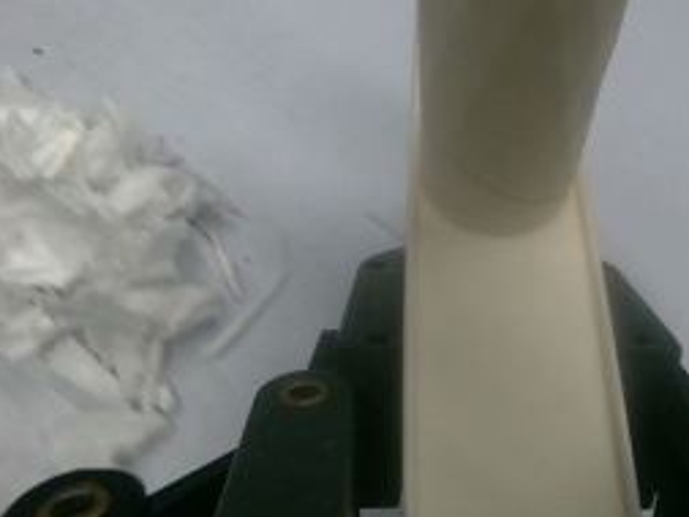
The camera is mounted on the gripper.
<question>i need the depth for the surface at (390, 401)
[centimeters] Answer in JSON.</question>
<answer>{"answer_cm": 7.9}</answer>
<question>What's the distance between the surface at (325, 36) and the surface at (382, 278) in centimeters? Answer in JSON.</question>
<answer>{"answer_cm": 17.2}</answer>
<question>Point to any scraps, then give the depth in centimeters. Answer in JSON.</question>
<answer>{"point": [9, 270], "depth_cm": 17.4}</answer>
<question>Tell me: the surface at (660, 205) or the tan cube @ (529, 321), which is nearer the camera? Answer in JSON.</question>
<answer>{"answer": null}</answer>
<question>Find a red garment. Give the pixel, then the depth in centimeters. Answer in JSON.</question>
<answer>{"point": null, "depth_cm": null}</answer>
